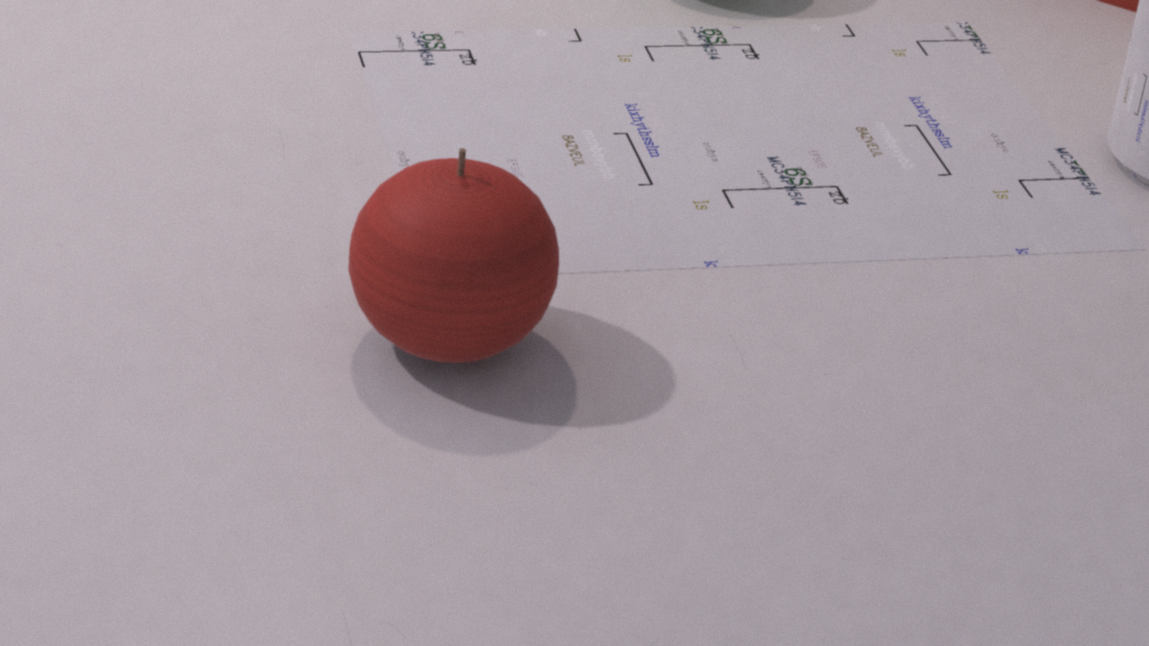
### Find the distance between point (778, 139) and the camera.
Along the camera's viewing axis, point (778, 139) is 108.3 cm out.

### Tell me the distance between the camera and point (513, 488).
The distance from the camera to point (513, 488) is 85.3 cm.

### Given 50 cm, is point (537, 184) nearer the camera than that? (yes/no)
no

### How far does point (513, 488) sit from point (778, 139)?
The distance from point (778, 139) to point (513, 488) is 28.8 cm.

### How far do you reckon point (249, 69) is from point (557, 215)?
The distance separating point (249, 69) and point (557, 215) is roughly 17.2 cm.

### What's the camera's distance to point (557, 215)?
The image puts point (557, 215) at a depth of 101.1 cm.

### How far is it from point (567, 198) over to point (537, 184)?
The 3D distance between point (567, 198) and point (537, 184) comes to 1.6 cm.

